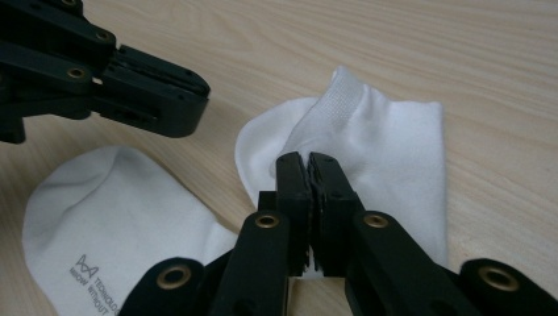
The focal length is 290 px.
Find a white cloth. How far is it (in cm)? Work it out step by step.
Position in the image: (115, 220)
Edges: (30, 271), (182, 187)
Apparent size = √((182 - 30)² + (271 - 187)²) = 174 px
Real size ≈ 9.0 cm
Distance from the camera = focal length · real size / apparent size = 290 · 9.0 / 174 = 15.0 cm
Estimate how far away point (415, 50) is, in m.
0.180
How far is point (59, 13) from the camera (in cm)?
11.0
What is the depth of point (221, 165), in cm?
16.3
